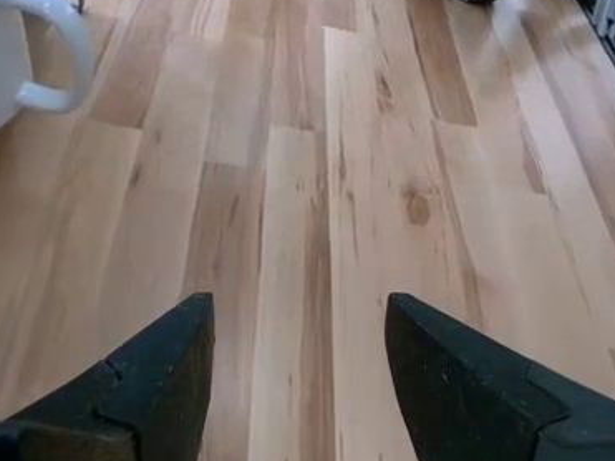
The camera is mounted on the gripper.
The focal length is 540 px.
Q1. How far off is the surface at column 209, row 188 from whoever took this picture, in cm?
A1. Roughly 34.7 cm

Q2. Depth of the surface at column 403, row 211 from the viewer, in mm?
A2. Roughly 381 mm

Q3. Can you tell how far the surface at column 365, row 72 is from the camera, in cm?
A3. Roughly 46.8 cm

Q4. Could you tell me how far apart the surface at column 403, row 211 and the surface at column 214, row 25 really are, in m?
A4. Roughly 0.230 m

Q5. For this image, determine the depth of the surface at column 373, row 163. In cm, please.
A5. Roughly 40.2 cm

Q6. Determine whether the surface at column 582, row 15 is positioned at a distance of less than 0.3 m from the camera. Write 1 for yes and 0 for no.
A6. 0

